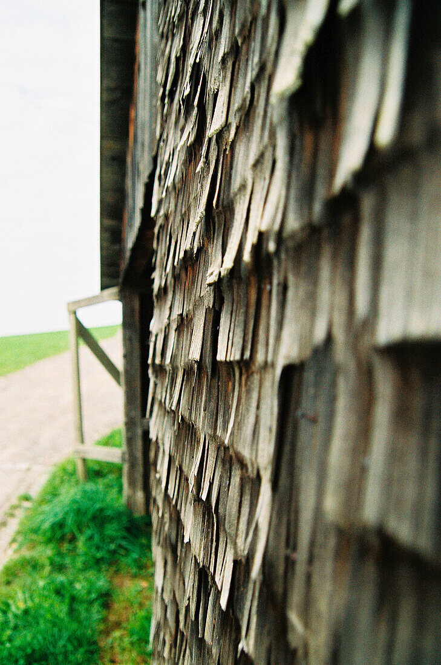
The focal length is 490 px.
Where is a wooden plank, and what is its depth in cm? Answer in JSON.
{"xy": [133, 405], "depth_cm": 251.9}
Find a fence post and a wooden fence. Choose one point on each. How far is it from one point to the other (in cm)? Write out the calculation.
Fence post: at (75, 390), depth: about 300.0 cm
Wooden fence: at (76, 389), depth: about 300.6 cm
Offset across the image: about 0.4 cm
Depth offset = 300.6 - 300.0 = 0.6 cm
Total distance = sqrt(offset across the image^2 + depth offset^2) = sqrt(0.4^2 + 0.6^2) = 0.7 cm
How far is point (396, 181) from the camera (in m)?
0.710
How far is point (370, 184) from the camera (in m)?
0.724
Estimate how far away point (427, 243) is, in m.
0.695
